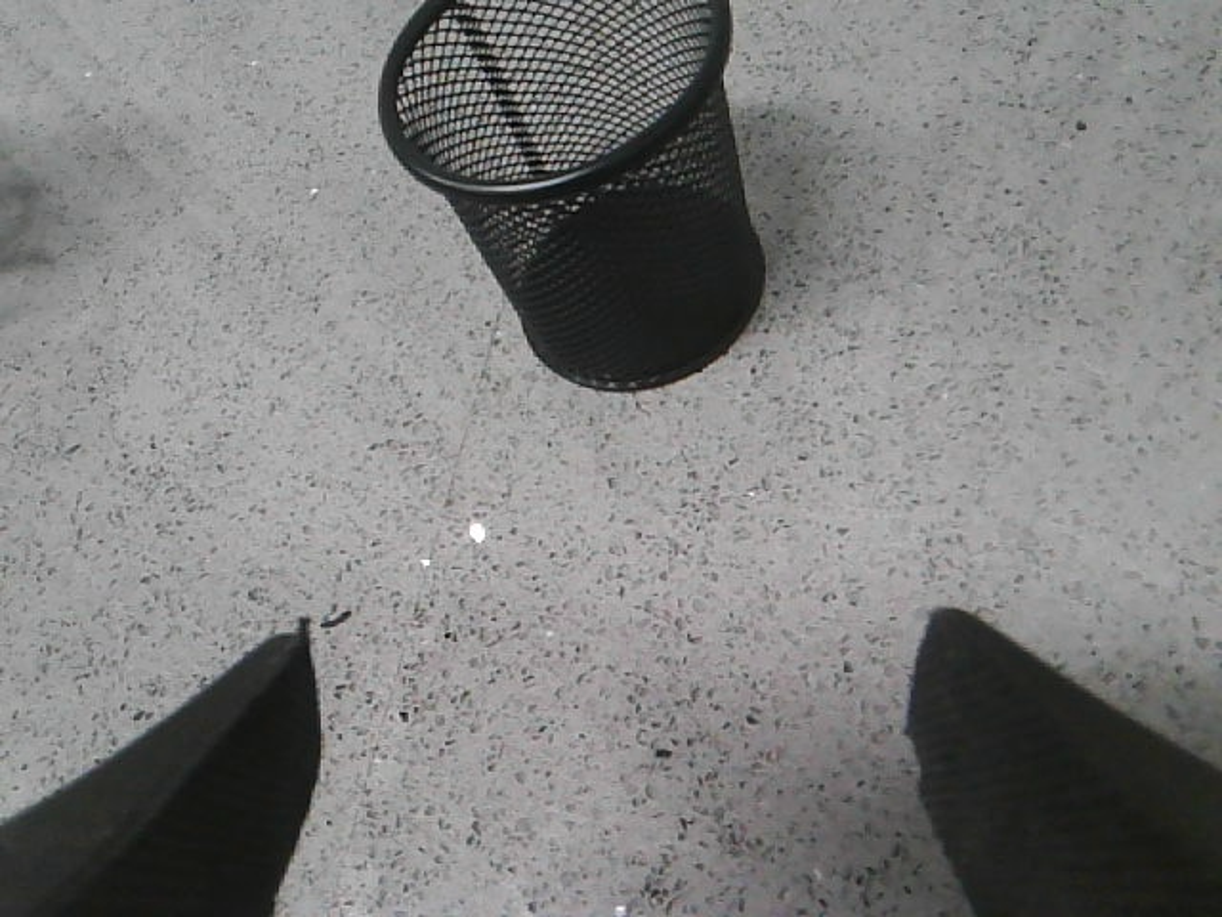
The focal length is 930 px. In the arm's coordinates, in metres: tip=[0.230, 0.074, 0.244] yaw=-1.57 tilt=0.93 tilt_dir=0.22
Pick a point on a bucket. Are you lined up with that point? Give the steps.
Bucket: at (573, 190)
Where the gripper would land if lowered vertically: (776, 835)
Offset right in the image ≈ -0.016 m
Offset up in the image ≈ 0.121 m
Image right, in the arm's axes = (cos(yaw), sin(yaw)) = (cos(-1.57), sin(-1.57)) = (0.001, -1.000)
Image up, in the arm's axes = (-sin(yaw), cos(yaw)) = (1.000, 0.001)
Move = offset right × image right + offset up × image up = -0.016 × (0.001, -1.000) + 0.121 × (1.000, 0.001) = (0.121, 0.016) m
Goal = tip + move = (0.230, 0.074) + (0.121, 0.016) = (0.351, 0.090) m
Distance to move = √(0.121² + 0.016²) = 0.122 m
Lined up (within 0.02 m)? 0.122 ≥ 0.02, so no
